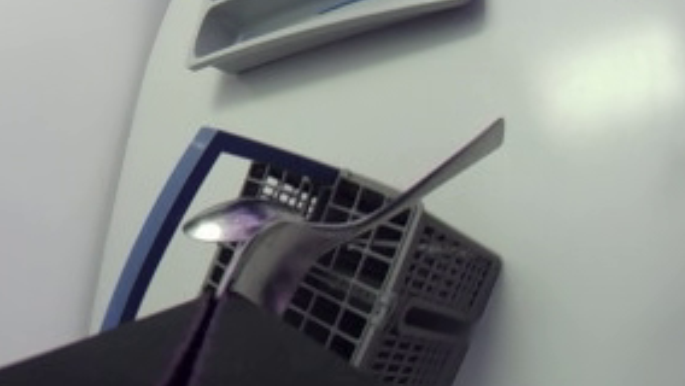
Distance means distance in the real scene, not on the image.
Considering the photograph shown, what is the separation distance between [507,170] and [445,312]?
12.1 cm

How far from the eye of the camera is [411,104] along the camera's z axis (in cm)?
46.0

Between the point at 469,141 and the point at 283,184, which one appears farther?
the point at 469,141

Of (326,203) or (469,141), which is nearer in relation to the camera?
(326,203)

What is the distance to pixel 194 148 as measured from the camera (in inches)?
10.25

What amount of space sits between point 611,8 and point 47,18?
76.7 cm

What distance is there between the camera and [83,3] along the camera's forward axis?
781 mm

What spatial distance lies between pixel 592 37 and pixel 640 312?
0.20 m

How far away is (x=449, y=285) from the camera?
0.32 m

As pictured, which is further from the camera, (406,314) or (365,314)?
(406,314)

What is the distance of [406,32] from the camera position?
48.8 cm

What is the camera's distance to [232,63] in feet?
2.01

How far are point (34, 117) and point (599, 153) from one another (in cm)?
71.7

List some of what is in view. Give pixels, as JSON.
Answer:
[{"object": "spoon", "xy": [237, 225]}]

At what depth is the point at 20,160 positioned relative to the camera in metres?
0.67

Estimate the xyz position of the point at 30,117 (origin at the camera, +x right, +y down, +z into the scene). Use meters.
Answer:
(-0.447, -0.108, 0.691)

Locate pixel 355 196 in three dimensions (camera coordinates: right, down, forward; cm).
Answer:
(0.8, 0.2, 31.4)

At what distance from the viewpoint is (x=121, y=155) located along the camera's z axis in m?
0.81
